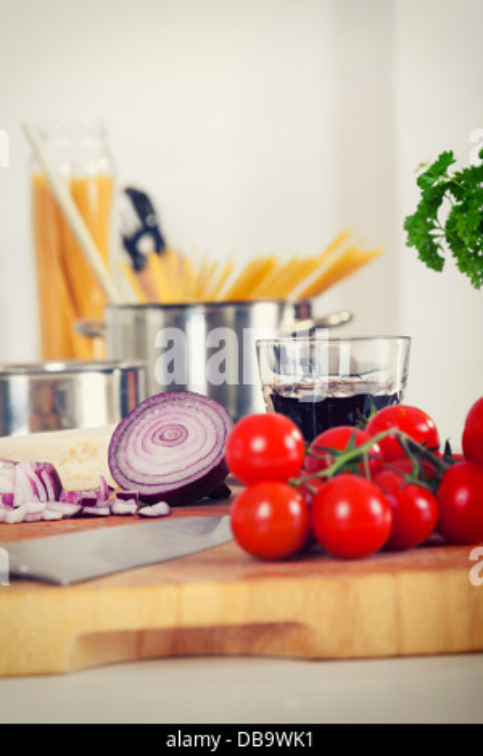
measured depth of the glass of red wine @ 332,378:
97 centimetres
the halved red onion @ 171,447 depth beyond the cherry tomato @ 351,517:
17 centimetres
the glass pasta jar @ 60,242-the surface at 459,209 closer to camera:
the surface at 459,209
proximity winner the surface at 467,111 vs the surface at 253,232:
the surface at 467,111
the surface at 266,435 range from camera:
82 centimetres
